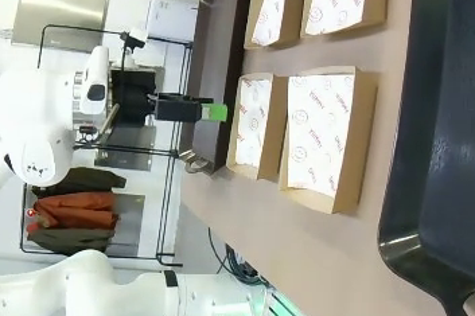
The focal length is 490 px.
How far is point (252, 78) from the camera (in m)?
0.70
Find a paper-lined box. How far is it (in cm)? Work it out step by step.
Pixel: (261, 97)
Endpoints: (251, 178), (267, 72)
Span in pixels = √((267 - 251)² + (178 - 72)²) = 107 px
Physical span ≈ 15.0 cm
Distance from the camera = focal length · physical span / span in pixels = 490 · 15.0 / 107 = 68.7 cm
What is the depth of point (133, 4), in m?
4.18
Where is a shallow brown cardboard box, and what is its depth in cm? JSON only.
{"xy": [345, 202], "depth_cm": 46.7}
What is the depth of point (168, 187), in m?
4.57
